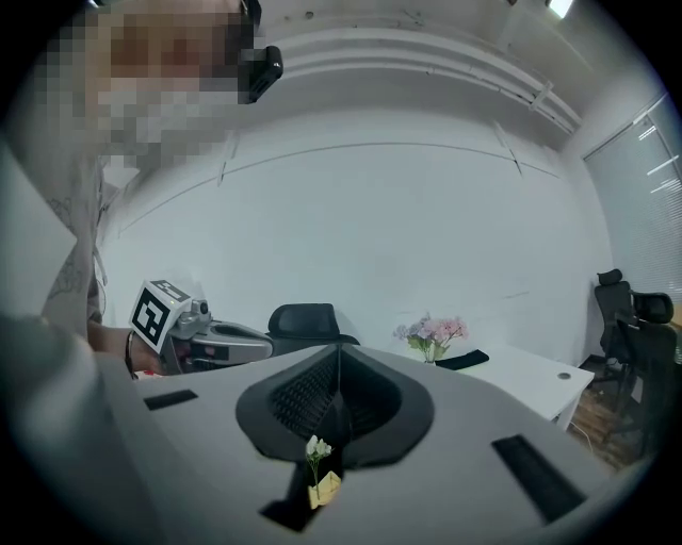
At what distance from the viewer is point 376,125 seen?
3.056ft

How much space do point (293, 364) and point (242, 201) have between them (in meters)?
1.212

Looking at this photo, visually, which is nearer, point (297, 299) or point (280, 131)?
point (297, 299)

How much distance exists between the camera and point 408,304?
0.795 metres

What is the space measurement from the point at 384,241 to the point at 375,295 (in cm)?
29.2

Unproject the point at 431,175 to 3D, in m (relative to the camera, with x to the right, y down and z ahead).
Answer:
(0.559, -0.597, 0.852)

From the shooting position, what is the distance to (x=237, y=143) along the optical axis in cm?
104.5

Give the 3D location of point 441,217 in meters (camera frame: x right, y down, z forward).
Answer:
(0.576, -0.304, 0.821)

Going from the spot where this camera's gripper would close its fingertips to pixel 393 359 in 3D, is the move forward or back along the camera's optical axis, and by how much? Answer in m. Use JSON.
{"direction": "back", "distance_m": 0.020}

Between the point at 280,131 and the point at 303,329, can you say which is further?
the point at 280,131

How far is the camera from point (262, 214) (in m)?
0.928

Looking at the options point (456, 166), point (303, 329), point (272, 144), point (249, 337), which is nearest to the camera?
point (249, 337)

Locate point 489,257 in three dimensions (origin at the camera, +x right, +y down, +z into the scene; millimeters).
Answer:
(886, -79, 768)

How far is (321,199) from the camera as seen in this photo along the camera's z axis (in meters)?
0.898

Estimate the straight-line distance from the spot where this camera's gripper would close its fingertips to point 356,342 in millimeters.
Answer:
640

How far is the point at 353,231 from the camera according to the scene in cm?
86.1

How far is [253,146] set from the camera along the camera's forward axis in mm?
1014

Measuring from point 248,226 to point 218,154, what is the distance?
915 mm

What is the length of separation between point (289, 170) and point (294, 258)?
0.601 meters

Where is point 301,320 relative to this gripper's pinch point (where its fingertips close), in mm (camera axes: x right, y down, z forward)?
(-194, 198, 659)

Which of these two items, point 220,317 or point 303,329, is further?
point 220,317

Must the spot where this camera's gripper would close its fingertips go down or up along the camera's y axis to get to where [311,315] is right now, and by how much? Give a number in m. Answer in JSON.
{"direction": "down", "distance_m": 0.170}

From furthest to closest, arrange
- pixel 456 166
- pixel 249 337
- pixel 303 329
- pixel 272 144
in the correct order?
pixel 272 144
pixel 456 166
pixel 303 329
pixel 249 337

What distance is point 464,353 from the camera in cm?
72.8

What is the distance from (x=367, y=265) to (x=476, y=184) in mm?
943

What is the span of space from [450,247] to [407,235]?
0.258m

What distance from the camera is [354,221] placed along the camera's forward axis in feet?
2.841
